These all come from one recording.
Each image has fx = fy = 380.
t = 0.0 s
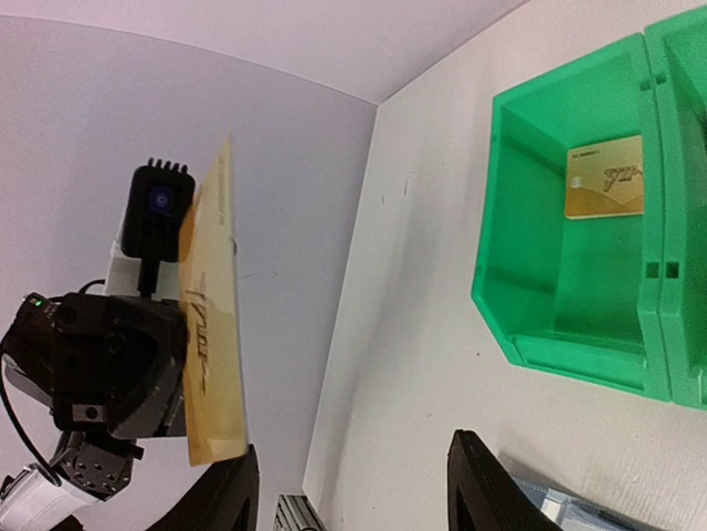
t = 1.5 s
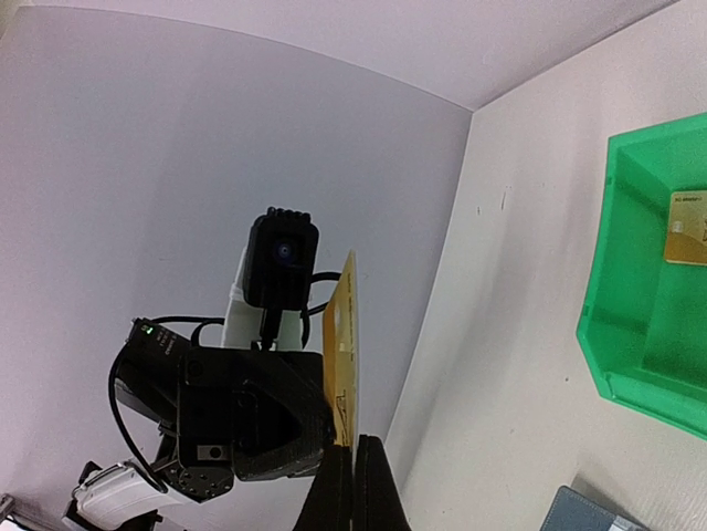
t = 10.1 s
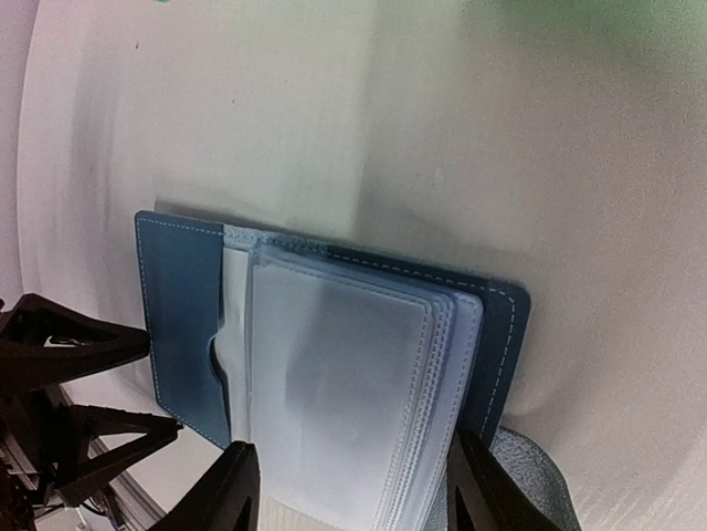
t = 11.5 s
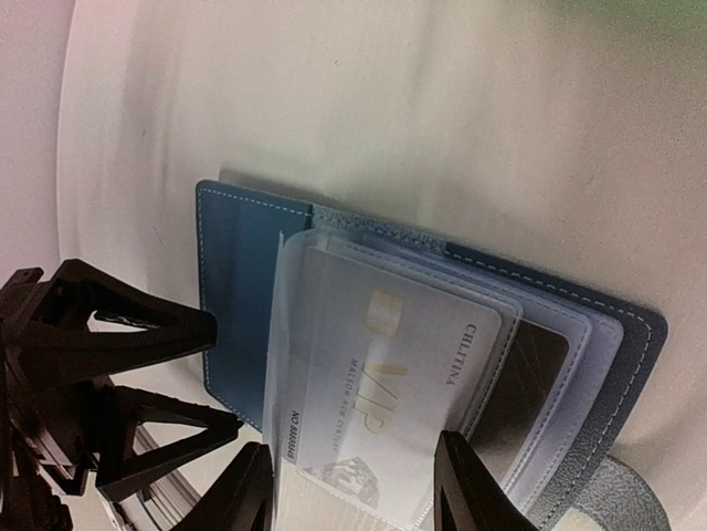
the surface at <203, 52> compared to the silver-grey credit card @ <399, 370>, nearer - The silver-grey credit card @ <399, 370>.
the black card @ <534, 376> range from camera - 8.2 cm.
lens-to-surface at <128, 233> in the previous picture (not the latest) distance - 18.1 cm.
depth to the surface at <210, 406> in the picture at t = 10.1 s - 15.0 cm.
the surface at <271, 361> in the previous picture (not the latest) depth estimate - 12.0 cm.
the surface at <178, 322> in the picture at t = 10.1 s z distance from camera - 15.0 cm.
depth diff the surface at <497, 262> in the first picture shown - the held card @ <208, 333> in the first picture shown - 13.6 cm.
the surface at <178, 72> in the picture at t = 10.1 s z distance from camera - 14.1 cm.
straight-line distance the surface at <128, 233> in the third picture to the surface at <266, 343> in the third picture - 11.7 cm.
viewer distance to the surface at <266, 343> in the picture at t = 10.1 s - 12.0 cm.
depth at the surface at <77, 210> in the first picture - 48.0 cm.
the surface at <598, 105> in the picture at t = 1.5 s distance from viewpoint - 31.7 cm.
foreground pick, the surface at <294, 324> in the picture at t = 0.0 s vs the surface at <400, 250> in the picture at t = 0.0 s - The surface at <400, 250> in the picture at t = 0.0 s.
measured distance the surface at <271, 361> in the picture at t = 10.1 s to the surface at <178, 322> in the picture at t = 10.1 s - 5.6 cm.
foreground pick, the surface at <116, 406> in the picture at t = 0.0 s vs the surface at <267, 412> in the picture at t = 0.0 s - The surface at <116, 406> in the picture at t = 0.0 s.
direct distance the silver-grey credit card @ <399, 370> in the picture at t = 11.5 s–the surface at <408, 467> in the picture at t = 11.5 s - 3.4 cm.
